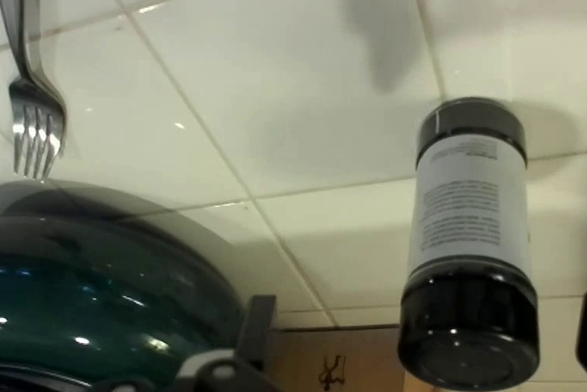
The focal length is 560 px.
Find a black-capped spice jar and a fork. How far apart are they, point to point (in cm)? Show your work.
Black-capped spice jar: pixel (467, 345), depth ≈ 17.1 cm
Fork: pixel (36, 102), depth ≈ 26.6 cm
Gap in the image plane ≈ 20.4 cm
Depth gap = 26.6 − 17.1 = 9.5 cm
Distance = √(gap in the image plane² + depth gap²) = √(20.4² + 9.5²) = 22.5 cm
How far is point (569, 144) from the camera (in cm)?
23.8
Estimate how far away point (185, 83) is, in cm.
24.8
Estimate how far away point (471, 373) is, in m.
0.183
